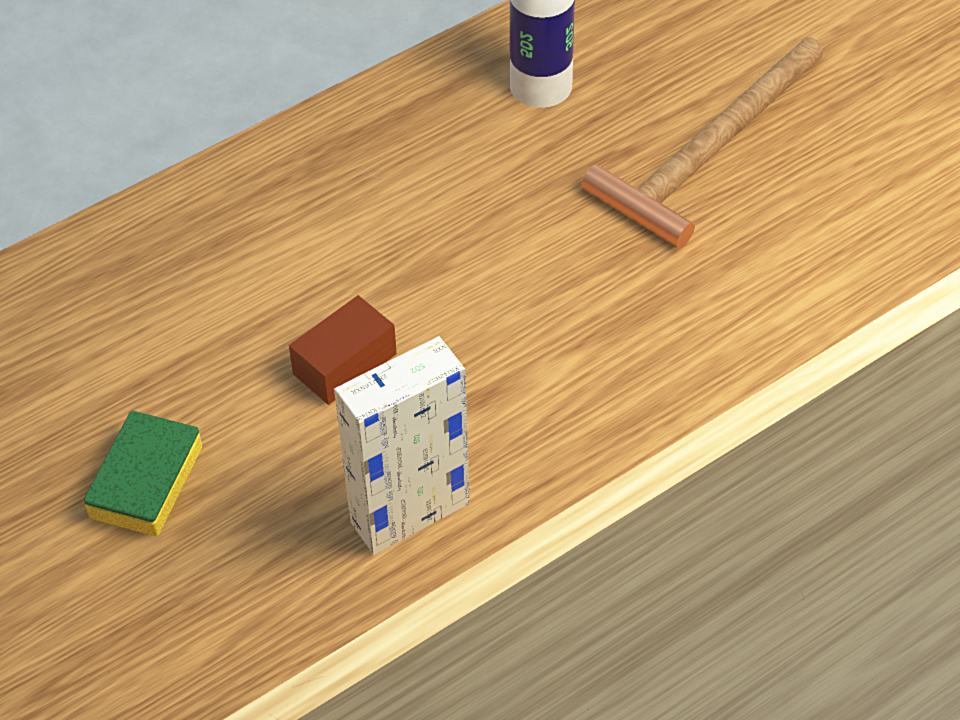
> Is the hammer located at (697, 152) nearer the camera than the box located at (404, 444), or is it the reverse?
A: the box
B: the hammer
A
> Does the point at (477, 6) appear deeper in the image than the point at (668, 170)?
A: No
B: Yes
B
> How far does the sponge located at (143, 473) lie from the point of view of this shot?
A: 1.6 m
B: 3.5 m
C: 0.7 m
D: 0.3 m
A
> nearer the camera? the block located at (342, 348) or the point at (924, 341)
A: the block located at (342, 348)
B: the point at (924, 341)
B
> Measure the box located at (404, 444) to the point at (477, 6), straight line.
A: 1.2 m
B: 1.9 m
B
> How far off is the point at (547, 61) from whoever took this picture?
A: 1.2 m
B: 1.8 m
B
> Estimate depth: the point at (358, 340).
A: 0.3 m
B: 1.0 m
C: 0.6 m
D: 1.7 m
D
> What distance is the point at (402, 417) from the camera at?
A: 1.0 m
B: 1.5 m
B
